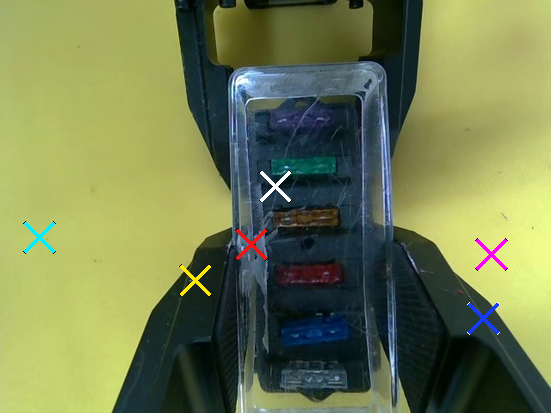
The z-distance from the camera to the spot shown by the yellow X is seven centimetres.
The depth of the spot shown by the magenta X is twelve centimetres.
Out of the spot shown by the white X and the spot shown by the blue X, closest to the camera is the spot shown by the blue X.
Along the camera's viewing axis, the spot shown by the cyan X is thirteen centimetres out.
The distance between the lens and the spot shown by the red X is nine centimetres.
